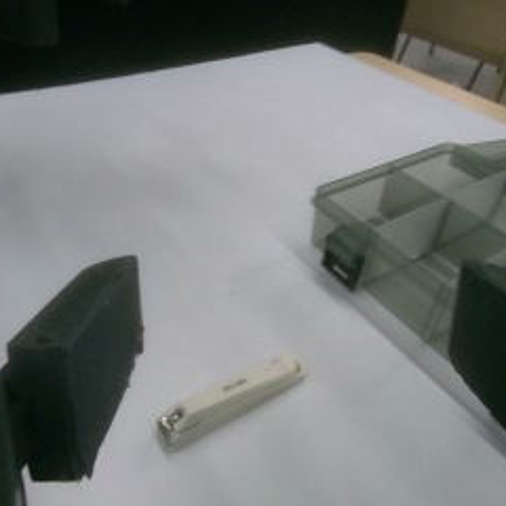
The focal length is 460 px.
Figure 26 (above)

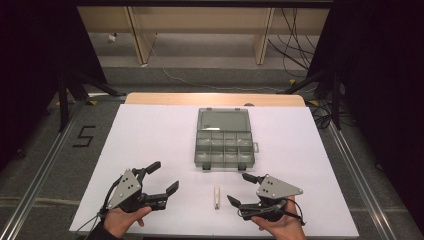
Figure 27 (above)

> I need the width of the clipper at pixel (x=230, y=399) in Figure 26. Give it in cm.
1.6
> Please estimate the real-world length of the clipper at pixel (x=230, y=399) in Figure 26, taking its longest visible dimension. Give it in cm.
6.9
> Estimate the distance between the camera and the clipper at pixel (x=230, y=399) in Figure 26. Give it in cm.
19.9
